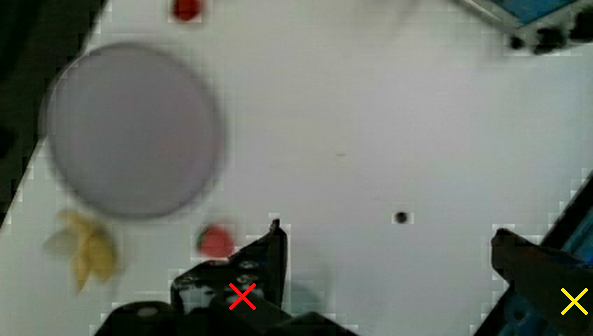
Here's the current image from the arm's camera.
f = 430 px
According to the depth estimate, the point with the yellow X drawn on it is 0.121 m from the camera.
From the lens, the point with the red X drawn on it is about 0.103 m away.
